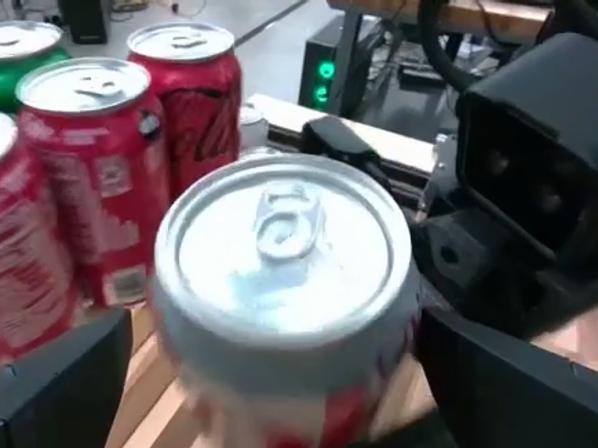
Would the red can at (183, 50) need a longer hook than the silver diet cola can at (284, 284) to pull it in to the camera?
Yes
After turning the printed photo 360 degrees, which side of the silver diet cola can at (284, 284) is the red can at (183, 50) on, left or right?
Left
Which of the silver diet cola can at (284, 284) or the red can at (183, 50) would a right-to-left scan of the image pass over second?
The red can
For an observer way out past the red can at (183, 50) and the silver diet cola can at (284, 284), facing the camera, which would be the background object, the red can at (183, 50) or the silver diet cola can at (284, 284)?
The silver diet cola can
